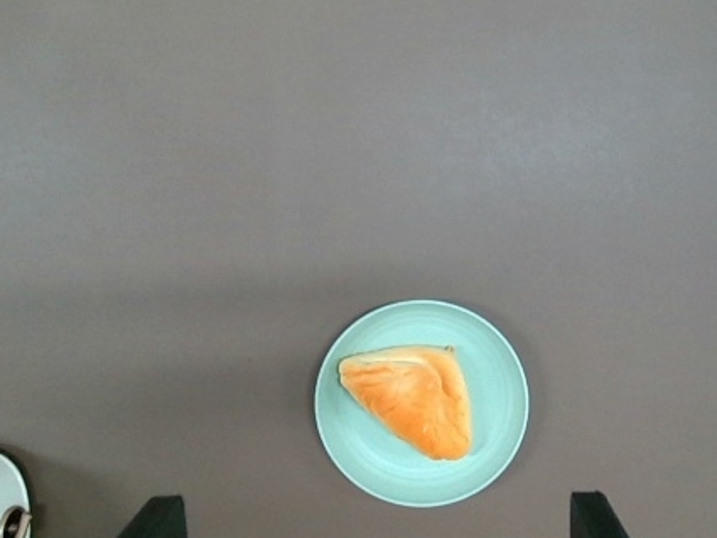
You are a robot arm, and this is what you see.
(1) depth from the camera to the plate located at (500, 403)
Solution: Around 605mm
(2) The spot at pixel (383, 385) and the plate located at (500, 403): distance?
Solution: Around 114mm
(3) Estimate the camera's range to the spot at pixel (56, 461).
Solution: Around 668mm
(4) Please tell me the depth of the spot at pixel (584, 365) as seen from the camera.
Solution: Around 605mm
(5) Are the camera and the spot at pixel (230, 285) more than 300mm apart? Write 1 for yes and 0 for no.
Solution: 1
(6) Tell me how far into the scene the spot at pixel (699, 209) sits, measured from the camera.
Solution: Around 581mm
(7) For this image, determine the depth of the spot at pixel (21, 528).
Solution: Around 632mm
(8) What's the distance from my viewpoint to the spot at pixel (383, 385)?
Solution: Around 591mm
